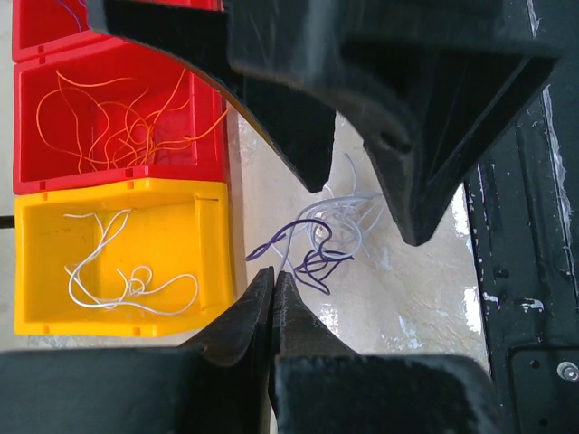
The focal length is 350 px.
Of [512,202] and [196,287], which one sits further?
[196,287]

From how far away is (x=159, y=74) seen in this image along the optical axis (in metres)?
0.327

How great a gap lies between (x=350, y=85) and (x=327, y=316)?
0.894 feet

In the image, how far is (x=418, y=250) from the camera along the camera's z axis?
0.289 m

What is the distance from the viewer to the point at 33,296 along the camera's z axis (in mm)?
303

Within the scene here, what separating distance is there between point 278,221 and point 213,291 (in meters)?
0.084

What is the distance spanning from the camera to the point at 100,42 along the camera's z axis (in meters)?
0.290

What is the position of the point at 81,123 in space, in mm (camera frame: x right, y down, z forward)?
(-223, -101, 364)

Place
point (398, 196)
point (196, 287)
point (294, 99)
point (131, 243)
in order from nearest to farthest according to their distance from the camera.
point (398, 196) → point (294, 99) → point (196, 287) → point (131, 243)

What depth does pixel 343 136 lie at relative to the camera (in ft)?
1.020

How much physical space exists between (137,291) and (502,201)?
0.332m

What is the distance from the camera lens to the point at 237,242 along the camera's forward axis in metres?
0.332

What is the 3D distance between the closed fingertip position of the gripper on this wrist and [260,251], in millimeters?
176

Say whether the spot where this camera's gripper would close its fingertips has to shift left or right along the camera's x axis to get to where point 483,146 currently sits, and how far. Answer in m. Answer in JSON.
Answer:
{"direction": "right", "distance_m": 0.071}

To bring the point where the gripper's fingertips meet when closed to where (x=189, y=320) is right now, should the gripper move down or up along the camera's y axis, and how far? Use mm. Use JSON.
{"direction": "down", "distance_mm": 55}

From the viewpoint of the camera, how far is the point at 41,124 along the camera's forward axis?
0.324 m

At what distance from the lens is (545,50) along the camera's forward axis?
93 mm

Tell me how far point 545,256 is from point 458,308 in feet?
0.242

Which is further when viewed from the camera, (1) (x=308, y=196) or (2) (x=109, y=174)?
(1) (x=308, y=196)

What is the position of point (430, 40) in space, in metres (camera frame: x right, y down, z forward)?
(0.023, -0.031, 0.060)

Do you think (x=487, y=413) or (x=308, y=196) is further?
(x=308, y=196)

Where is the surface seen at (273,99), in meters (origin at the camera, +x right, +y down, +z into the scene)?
(-0.009, -0.049, 0.144)

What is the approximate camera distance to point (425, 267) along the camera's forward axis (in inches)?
11.28

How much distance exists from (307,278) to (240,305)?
0.215 metres

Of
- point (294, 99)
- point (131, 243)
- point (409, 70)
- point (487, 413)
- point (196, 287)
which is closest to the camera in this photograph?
point (487, 413)

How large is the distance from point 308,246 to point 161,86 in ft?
0.707

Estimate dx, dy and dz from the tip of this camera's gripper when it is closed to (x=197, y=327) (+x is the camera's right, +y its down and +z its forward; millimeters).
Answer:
(-70, 62, 134)
